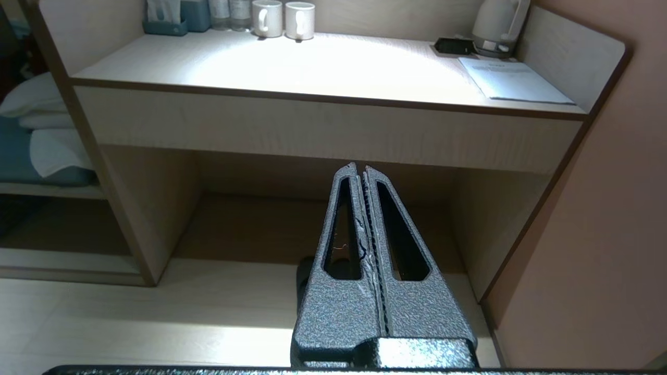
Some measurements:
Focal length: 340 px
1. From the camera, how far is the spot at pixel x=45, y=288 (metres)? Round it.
Roughly 1.16 metres from the viewpoint.
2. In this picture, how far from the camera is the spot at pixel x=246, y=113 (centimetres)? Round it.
That's 75 centimetres.
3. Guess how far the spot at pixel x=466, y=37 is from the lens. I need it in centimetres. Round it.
Roughly 111 centimetres from the viewpoint.
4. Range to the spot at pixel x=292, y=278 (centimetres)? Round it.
125 centimetres, roughly.
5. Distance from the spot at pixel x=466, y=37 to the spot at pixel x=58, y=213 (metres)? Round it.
Just about 1.65 metres.
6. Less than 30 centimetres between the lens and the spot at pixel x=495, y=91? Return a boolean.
False
